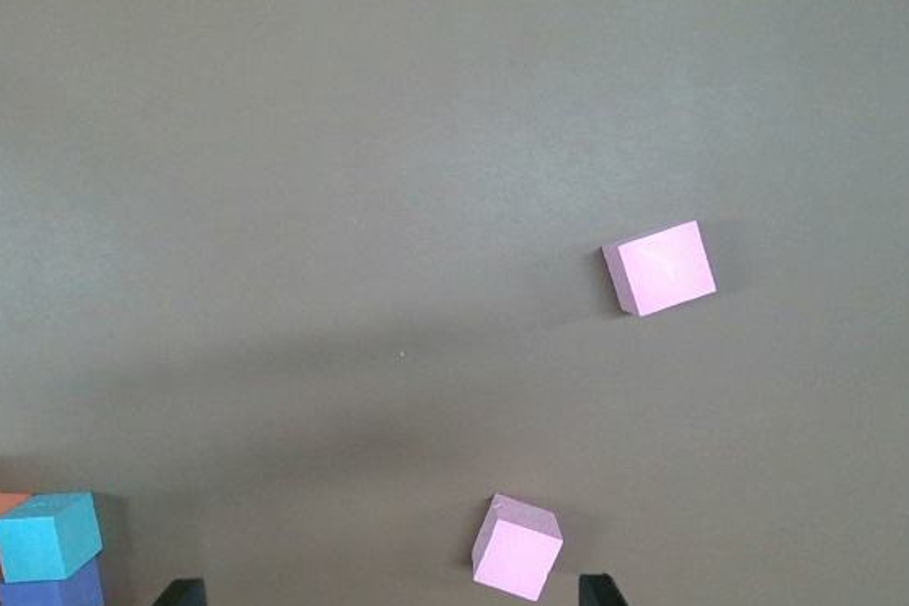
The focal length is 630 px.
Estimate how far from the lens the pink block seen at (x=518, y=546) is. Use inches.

Around 21.1 inches

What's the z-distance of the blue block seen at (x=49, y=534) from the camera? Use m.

Around 0.558 metres

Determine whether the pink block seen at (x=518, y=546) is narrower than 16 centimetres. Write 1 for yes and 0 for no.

1

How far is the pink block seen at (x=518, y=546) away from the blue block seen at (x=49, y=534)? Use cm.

Around 41.5 centimetres

